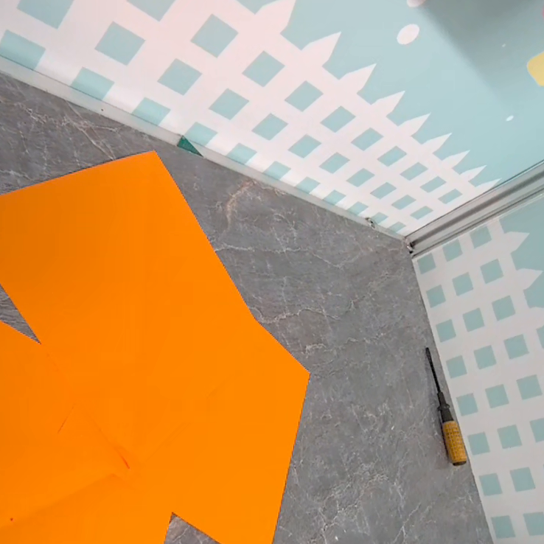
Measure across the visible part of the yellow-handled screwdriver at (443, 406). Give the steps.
True span ≈ 16.2 cm
Endpoints: (427, 348), (460, 465)
Apparent span = √((460 - 427)² + (465 - 348)²) = 122 px
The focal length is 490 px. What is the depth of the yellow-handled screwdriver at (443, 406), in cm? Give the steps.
Distance = focal length · true span / apparent span = 490 · 16.2 / 122 = 65.1 cm
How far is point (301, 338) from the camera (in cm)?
52.3
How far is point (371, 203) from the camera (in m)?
0.748
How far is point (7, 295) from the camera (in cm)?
31.2
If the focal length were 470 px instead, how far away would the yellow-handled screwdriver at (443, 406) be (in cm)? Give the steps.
Distance = focal length · true span / apparent span = 470 · 16.2 / 122 = 62.4 cm
